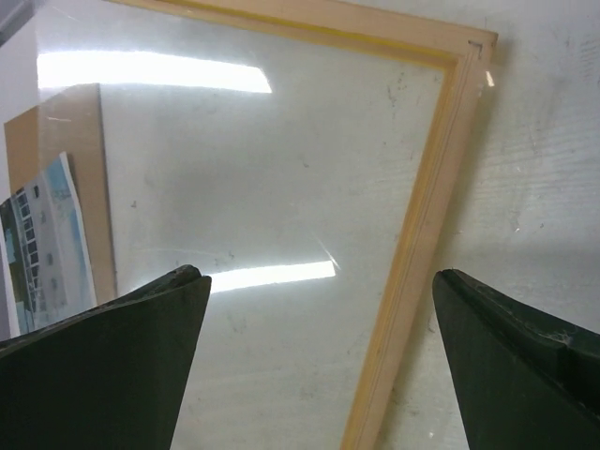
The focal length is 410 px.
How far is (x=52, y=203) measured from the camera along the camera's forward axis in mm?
575

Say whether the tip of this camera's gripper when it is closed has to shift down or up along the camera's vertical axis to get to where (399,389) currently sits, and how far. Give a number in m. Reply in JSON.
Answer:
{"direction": "down", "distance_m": 0.089}

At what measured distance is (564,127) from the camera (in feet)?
0.629

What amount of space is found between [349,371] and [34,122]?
57.5cm

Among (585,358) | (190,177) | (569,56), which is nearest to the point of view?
(585,358)

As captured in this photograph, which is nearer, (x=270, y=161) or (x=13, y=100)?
(x=270, y=161)

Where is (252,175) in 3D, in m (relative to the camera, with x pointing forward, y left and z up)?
(0.332, 0.038, 0.040)

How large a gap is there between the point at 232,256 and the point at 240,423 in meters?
0.149

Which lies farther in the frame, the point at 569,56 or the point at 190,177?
the point at 190,177

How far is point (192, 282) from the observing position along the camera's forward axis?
0.450 feet

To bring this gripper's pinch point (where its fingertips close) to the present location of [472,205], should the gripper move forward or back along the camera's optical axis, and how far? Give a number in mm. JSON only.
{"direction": "forward", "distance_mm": 74}

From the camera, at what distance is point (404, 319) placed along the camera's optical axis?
254 mm

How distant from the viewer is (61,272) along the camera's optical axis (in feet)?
1.884

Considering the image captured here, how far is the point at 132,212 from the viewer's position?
0.451 meters

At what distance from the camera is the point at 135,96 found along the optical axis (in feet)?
1.422

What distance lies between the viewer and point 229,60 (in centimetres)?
34.0

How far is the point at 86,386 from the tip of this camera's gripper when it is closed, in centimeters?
8.5

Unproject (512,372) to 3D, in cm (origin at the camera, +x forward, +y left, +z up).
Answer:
(8.6, -4.7, -3.2)

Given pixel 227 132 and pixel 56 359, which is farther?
pixel 227 132

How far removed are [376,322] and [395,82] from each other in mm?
154

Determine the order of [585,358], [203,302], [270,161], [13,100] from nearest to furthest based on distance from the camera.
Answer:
[585,358] < [203,302] < [270,161] < [13,100]

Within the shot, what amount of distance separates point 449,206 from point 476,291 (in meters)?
0.131

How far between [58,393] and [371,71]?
24.1 cm

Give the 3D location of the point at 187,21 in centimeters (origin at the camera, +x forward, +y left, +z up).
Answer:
(37.2, 10.1, 18.4)

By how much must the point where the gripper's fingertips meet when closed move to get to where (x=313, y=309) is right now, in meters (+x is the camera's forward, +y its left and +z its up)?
(0.152, -0.003, -0.045)

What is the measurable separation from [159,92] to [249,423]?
1.049ft

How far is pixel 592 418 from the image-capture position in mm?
59
